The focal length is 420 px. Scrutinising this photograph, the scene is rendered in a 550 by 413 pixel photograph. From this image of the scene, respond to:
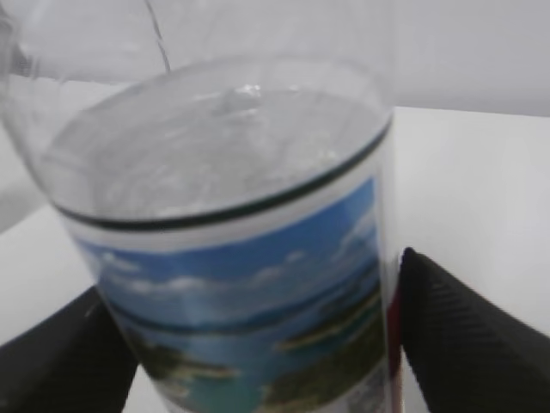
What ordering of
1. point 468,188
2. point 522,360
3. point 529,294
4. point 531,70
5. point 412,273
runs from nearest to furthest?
point 522,360 < point 412,273 < point 529,294 < point 468,188 < point 531,70

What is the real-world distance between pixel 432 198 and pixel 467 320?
0.490 ft

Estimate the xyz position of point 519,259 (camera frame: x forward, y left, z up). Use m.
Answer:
(0.177, -0.100, -0.028)

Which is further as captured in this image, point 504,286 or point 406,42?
point 406,42

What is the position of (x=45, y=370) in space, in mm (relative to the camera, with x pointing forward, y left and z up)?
(66, 36, -28)

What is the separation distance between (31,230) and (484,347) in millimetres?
271

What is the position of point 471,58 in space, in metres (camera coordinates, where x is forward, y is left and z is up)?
(0.334, -0.152, 0.104)

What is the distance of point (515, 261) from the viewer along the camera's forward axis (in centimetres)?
17.6

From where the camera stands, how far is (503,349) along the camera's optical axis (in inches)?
2.77

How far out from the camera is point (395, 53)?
0.36 m

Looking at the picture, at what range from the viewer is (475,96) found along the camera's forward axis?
34.5 centimetres

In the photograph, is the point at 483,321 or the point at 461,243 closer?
the point at 483,321

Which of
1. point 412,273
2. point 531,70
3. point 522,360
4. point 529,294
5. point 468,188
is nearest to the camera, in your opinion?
point 522,360

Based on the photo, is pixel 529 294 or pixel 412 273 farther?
pixel 529 294

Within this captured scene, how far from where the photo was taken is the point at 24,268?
0.23 m

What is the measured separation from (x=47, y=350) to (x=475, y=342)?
0.07m

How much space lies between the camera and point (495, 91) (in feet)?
1.10

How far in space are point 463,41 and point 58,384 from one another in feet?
1.15

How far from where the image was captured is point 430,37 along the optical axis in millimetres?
341

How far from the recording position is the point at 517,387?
0.215 feet

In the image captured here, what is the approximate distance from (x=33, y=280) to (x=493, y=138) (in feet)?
0.90

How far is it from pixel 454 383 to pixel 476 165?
18.4 cm

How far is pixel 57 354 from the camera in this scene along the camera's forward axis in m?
0.07
